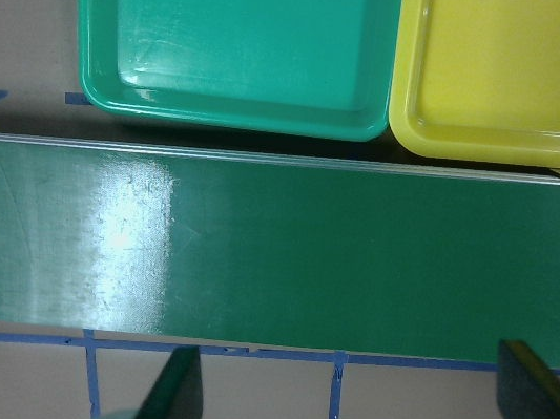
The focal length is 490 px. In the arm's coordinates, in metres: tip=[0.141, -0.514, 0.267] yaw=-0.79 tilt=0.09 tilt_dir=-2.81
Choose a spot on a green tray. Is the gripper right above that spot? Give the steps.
Green tray: pixel (236, 26)
Spot straight below the gripper: (338, 204)
Error right in the picture: about -0.079 m
Error up in the picture: about 0.133 m
Picture right, in the arm's axes = (cos(yaw), sin(yaw)) = (cos(-0.79), sin(-0.79)) = (0.704, -0.710)
Picture up, in the arm's axes = (-sin(yaw), cos(yaw)) = (0.710, 0.704)
Move = error right * picture right + error up * picture up = -0.079 * (0.704, -0.710) + 0.133 * (0.710, 0.704) = (0.039, 0.150) m
Goal = tip + move = (0.141, -0.514) + (0.039, 0.150) = (0.180, -0.364) m
Length of the move = sqrt(0.039^2 + 0.150^2) = 0.155 m
Lined up (within 0.02 m)? 0.155 >= 0.02, so no
